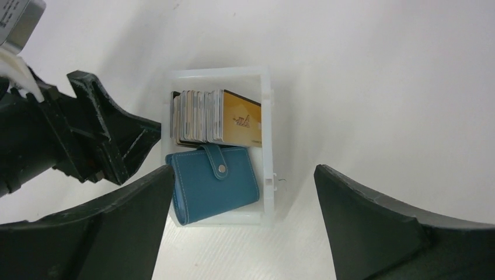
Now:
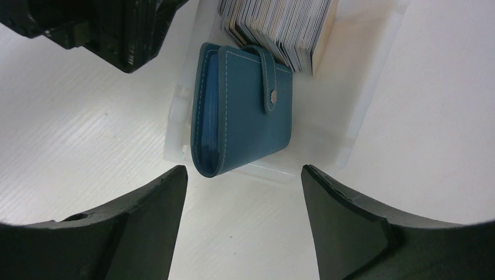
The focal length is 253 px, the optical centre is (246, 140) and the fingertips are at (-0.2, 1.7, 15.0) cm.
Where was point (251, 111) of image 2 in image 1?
[207, 181]
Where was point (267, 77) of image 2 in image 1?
[212, 159]
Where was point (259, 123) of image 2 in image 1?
[217, 187]
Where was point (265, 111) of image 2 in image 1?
[218, 178]
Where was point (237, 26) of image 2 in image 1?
[181, 140]
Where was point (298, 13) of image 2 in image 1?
[209, 123]
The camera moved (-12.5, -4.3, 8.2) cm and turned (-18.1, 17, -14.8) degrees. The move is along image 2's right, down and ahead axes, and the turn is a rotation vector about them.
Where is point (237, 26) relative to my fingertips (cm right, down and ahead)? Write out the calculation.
Same point in image 1: (181, 140)
Lens distortion: small
Corrected for the turn = (181, 140) rotated by (18.1, -17, 14.8) degrees = (98, 20)
Shift in x = 98 - 237 = -139 px
Pixels from centre = 98 - 246 = -148 px
Depth = (focal length · move right - pixels from centre · move ahead) / shift = (253 · (-12.5) - (-148) · 8.2) / (-139) = (-3162.5 - (-1213.6)) / (-139) = -1948.9 / (-139) = 14.0 cm
Right of the camera = (x - centre x) · depth / focal length = (237 - 246) · 14.0 / 253 = -0.5 cm
Down from the camera = (y - centre y) · depth / focal length = (26 - 140) · 14.0 / 253 = -6.3 cm
Offset = (right, down, depth) - fingertips = (-0.5, -6.3, 14.0) - (-0.2, 1.7, 15.0) = (-0.3, -8.0, -1.0) cm
Is that point where the fingertips would close? no
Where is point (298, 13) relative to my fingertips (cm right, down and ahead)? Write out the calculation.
Same point in image 1: (209, 123)
Lens distortion: small
Corrected for the turn = (209, 123) rotated by (18.1, -17, 14.8) degrees = (138, 11)
Shift in x = 138 - 298 = -160 px
Pixels from centre = 138 - 246 = -108 px
Depth = (focal length · move right - pixels from centre · move ahead) / shift = (253 · (-12.5) - (-108) · 8.2) / (-160) = (-3162.5 - (-885.6)) / (-160) = -2276.9 / (-160) = 14.2 cm
Right of the camera = (x - centre x) · depth / focal length = (298 - 246) · 14.2 / 253 = 2.9 cm
Down from the camera = (y - centre y) · depth / focal length = (13 - 140) · 14.2 / 253 = -7.1 cm
Offset = (right, down, depth) - fingertips = (2.9, -7.1, 14.2) - (-0.2, 1.7, 15.0) = (3.1, -8.8, -0.8) cm
Is that point where the fingertips would close? no
